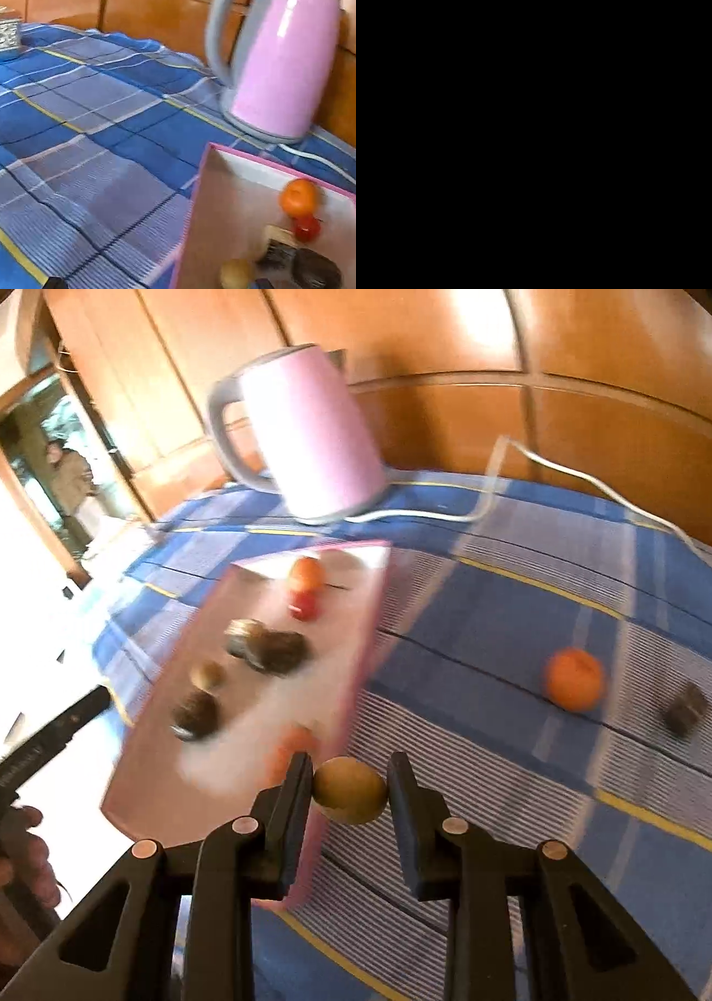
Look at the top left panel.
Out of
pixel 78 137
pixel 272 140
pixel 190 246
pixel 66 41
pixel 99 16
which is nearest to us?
pixel 190 246

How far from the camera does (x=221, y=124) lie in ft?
1.387

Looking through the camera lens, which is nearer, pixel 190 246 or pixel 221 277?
pixel 221 277

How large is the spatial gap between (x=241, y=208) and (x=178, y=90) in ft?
0.891

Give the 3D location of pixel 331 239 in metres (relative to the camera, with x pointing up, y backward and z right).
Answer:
(-0.090, -0.272, 0.158)

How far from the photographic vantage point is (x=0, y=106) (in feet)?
1.152

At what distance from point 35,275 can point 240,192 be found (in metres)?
0.205

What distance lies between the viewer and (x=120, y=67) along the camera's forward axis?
1.782 ft

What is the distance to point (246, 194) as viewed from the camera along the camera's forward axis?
0.976 feet

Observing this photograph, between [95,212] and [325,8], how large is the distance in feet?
1.173

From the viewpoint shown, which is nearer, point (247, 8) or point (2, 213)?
point (2, 213)

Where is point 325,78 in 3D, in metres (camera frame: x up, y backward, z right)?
(0.100, -0.392, 0.207)

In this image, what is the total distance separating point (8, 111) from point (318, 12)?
40.6 centimetres

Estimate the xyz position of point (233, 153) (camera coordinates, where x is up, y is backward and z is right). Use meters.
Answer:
(-0.008, -0.314, 0.057)

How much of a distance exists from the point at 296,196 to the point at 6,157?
284mm

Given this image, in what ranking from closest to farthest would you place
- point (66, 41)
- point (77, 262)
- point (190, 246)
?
point (77, 262)
point (190, 246)
point (66, 41)

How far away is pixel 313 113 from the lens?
421 millimetres

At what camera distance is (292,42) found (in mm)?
352

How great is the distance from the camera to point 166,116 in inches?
16.15

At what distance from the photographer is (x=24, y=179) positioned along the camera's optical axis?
247 millimetres

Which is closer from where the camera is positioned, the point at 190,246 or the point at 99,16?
the point at 190,246

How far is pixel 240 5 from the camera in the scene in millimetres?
565

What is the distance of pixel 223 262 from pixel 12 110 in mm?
311
